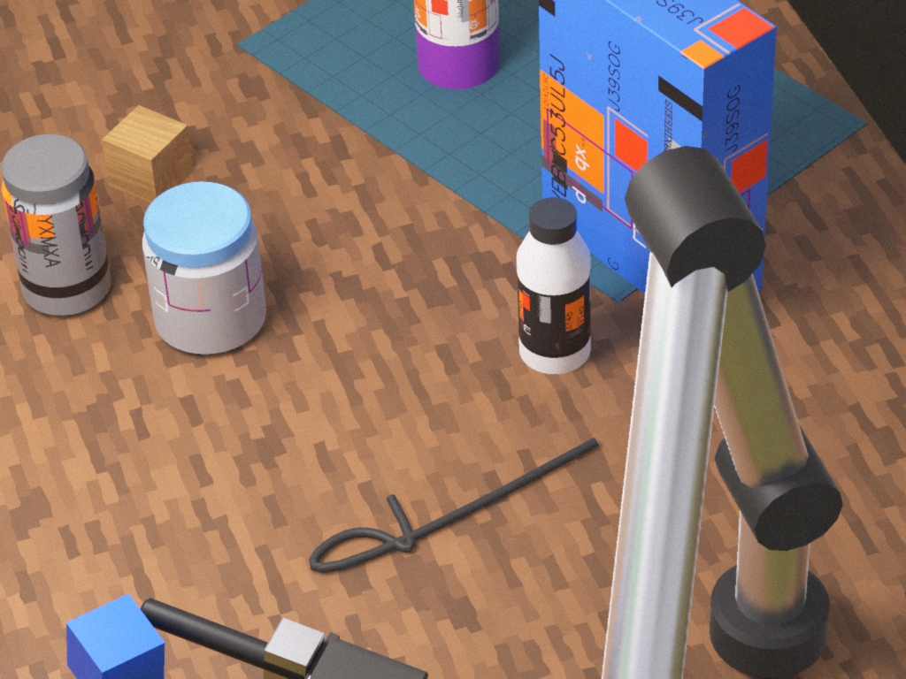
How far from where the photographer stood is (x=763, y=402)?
152.3 cm

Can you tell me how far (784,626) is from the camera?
1.66m

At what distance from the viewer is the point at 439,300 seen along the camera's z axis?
1915 millimetres

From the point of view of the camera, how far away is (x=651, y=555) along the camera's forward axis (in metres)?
1.43

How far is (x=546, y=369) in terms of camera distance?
1860 millimetres

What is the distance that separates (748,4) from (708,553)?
0.54 metres

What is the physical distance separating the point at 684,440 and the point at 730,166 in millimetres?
408

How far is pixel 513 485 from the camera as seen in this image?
5.862 feet

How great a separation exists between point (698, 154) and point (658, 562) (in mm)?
206

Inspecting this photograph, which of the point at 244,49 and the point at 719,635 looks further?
the point at 244,49

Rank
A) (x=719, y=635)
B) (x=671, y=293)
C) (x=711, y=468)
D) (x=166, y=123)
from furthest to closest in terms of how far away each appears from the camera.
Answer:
(x=166, y=123) > (x=711, y=468) > (x=719, y=635) > (x=671, y=293)

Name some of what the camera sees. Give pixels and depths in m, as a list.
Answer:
- cube (147, 154): 1.966 m

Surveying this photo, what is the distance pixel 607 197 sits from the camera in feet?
6.19

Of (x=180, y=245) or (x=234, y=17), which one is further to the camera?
(x=234, y=17)

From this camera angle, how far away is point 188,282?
72.15 inches

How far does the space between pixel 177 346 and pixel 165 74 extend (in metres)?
0.29

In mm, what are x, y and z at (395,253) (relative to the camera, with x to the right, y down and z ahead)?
(-39, -59, 1949)

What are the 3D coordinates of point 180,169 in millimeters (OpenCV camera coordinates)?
(-190, -119, 2000)
